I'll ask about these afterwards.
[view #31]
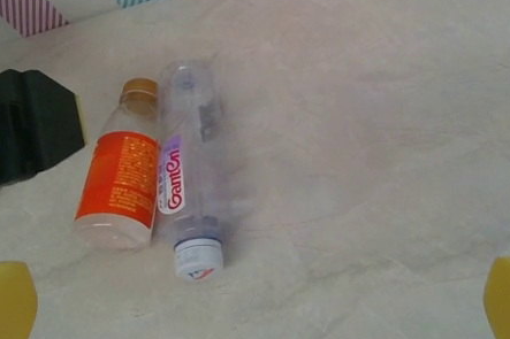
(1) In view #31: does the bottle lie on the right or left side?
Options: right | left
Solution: left
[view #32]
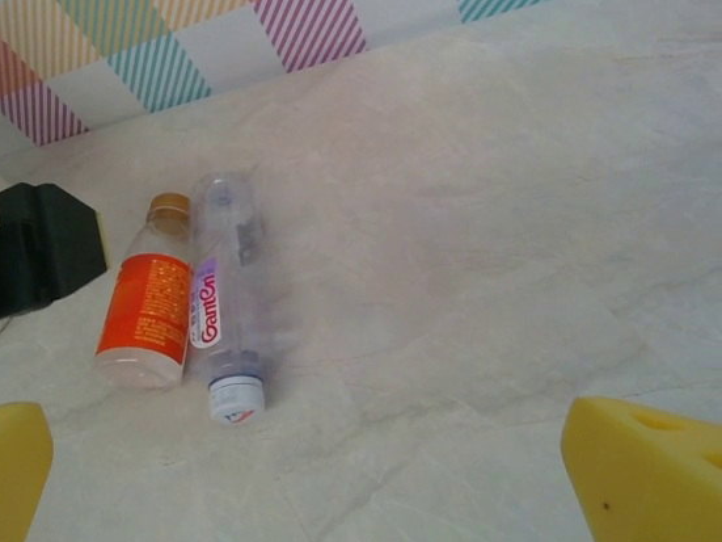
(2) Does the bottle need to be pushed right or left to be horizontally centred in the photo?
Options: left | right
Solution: right
